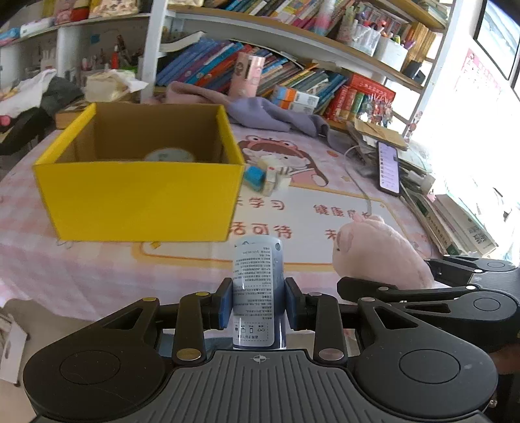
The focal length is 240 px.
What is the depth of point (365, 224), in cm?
19.1
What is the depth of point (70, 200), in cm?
20.6
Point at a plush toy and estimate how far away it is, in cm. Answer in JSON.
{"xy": [377, 254], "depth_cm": 17.3}
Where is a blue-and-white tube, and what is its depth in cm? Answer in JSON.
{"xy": [258, 290], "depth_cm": 12.8}
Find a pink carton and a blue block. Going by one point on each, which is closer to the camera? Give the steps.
Pink carton: at (249, 75), depth ≈ 60.9 cm
Blue block: at (255, 176), depth ≈ 41.8 cm
Depths: 41.8 < 60.9
Closer to the camera: blue block
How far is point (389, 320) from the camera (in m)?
0.078
